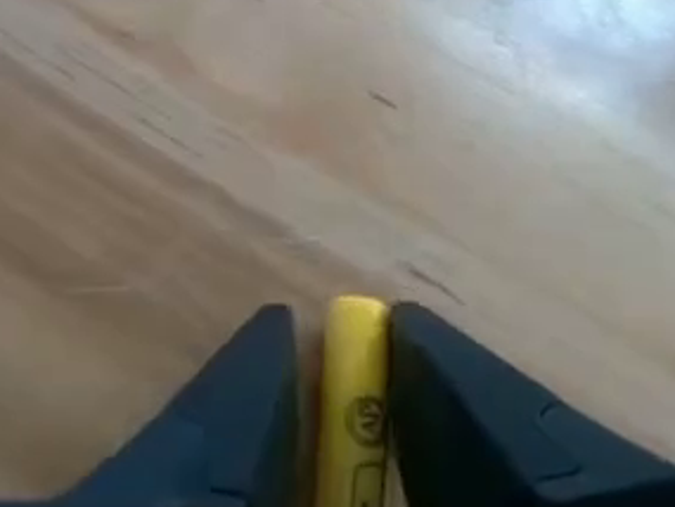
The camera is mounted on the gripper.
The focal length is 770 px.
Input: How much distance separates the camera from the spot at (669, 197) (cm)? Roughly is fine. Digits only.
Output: 15
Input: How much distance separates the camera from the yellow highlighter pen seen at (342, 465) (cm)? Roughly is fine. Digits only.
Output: 10
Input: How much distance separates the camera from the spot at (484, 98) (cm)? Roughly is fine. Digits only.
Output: 14
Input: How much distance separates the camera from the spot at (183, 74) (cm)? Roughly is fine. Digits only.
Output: 13
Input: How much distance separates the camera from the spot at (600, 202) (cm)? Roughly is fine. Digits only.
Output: 14
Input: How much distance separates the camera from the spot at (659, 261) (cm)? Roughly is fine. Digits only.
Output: 14
